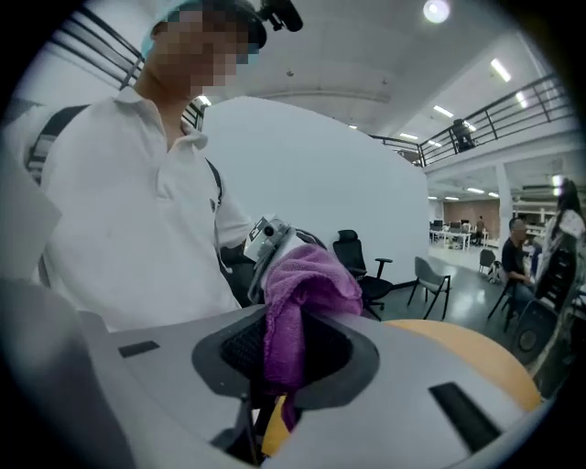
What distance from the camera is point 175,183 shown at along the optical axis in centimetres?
21.0

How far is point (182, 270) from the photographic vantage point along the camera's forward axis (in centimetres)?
17.1

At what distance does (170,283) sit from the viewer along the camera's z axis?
0.478 feet

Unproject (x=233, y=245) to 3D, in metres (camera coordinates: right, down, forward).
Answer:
(-0.193, 0.029, 0.454)

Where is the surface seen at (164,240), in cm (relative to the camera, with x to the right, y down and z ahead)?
(-18.5, 0.6, 16.2)

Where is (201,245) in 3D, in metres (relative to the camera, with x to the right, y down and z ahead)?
(-0.170, 0.016, 0.240)

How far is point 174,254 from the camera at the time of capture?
0.170 m

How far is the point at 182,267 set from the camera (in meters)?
0.173

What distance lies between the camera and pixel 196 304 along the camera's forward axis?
168 millimetres

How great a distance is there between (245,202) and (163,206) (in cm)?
122.4

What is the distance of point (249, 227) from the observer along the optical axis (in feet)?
1.572

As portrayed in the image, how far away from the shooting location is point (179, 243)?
0.185 metres

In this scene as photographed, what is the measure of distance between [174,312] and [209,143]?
63.24 inches

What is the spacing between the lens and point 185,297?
156mm

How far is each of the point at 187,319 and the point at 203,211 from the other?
0.219 meters

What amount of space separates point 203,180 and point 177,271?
0.238m
